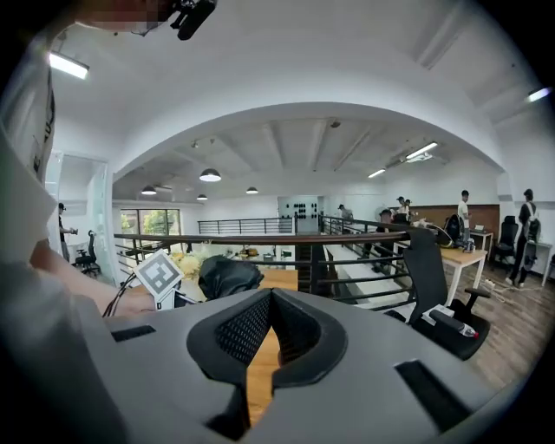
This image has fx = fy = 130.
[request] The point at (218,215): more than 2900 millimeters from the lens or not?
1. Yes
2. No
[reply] 1
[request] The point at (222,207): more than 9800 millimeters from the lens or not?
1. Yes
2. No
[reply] 2
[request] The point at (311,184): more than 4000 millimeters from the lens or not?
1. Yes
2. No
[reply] 1
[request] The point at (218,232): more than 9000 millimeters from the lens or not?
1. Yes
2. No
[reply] 2
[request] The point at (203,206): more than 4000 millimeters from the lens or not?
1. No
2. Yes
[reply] 2
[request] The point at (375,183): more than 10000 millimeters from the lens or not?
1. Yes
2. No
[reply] 2
